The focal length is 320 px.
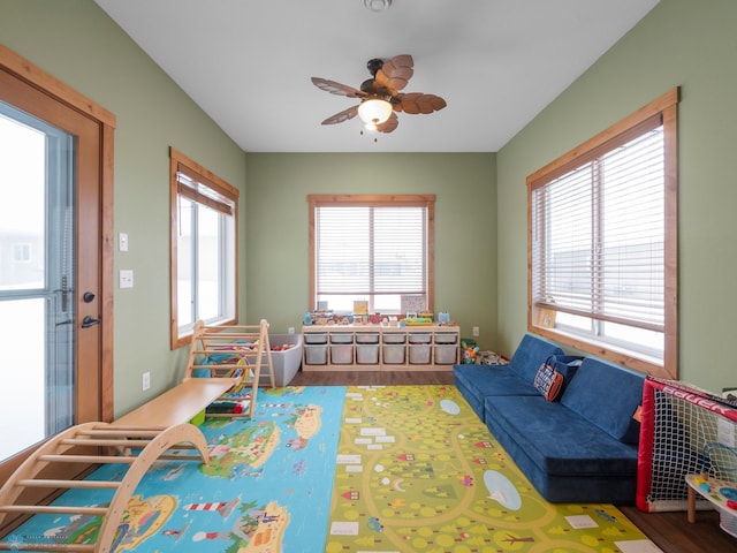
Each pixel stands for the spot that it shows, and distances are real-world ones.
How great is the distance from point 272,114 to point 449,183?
2.48 meters

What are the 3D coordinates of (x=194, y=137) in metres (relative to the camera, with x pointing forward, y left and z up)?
(3.12, 1.72, 1.37)

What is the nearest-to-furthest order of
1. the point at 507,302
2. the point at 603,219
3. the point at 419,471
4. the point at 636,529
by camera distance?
the point at 636,529
the point at 419,471
the point at 603,219
the point at 507,302

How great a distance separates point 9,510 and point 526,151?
15.5 feet

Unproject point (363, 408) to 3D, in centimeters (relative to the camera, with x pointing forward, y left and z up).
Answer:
(298, 5, -124)

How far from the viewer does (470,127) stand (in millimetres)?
3676

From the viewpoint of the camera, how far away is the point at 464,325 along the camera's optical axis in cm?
448

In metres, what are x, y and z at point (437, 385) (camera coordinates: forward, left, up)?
(3.59, -0.78, -1.23)

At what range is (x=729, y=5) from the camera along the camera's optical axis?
1.59m

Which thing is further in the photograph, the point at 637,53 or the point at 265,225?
the point at 265,225

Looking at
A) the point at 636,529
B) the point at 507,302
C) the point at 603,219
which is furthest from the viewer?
the point at 507,302

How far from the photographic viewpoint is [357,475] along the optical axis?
1984 millimetres

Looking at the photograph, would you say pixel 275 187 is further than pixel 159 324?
Yes

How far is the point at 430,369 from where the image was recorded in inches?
162

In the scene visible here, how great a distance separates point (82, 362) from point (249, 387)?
1.70 metres

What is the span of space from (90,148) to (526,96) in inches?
140

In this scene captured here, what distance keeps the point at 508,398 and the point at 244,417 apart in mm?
2220

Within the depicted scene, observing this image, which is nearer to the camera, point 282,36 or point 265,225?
point 282,36

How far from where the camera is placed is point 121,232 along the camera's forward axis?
2213 mm

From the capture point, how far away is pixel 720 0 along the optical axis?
1632mm

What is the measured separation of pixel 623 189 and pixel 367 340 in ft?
9.83

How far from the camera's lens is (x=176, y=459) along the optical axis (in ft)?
6.97

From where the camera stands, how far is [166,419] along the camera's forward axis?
204 cm
